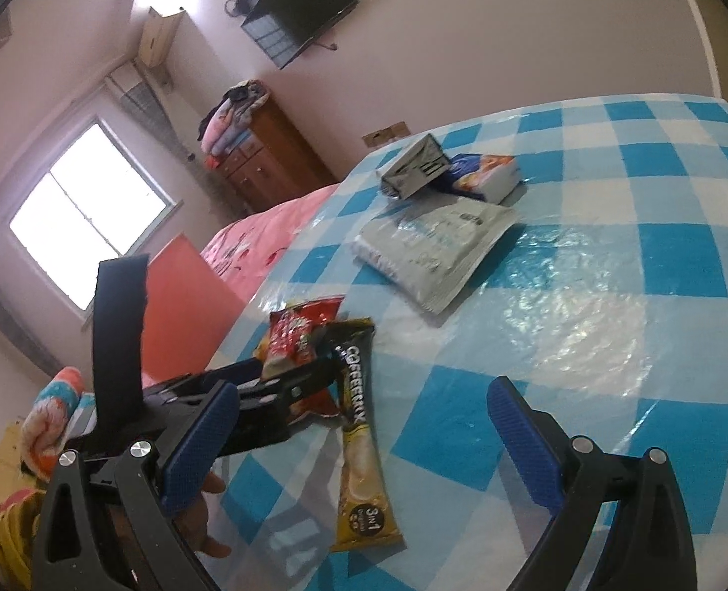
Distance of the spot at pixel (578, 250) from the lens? 6.2 inches
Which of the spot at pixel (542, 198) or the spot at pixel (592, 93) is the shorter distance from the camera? The spot at pixel (542, 198)
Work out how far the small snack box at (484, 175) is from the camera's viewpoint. 8.6 inches
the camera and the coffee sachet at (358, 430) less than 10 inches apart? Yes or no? Yes
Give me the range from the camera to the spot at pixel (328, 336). 8.3 inches
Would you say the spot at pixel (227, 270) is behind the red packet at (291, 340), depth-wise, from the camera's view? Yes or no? Yes
